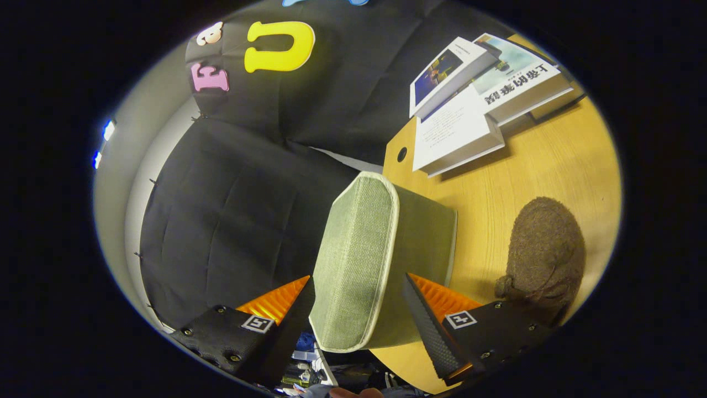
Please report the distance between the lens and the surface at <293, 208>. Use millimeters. Approx. 865 mm
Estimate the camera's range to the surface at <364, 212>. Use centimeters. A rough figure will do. Approx. 22 cm
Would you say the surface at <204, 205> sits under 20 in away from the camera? No
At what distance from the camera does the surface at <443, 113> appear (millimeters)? Approx. 248 mm
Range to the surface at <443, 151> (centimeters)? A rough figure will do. Approx. 23 cm
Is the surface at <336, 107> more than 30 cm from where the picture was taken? Yes
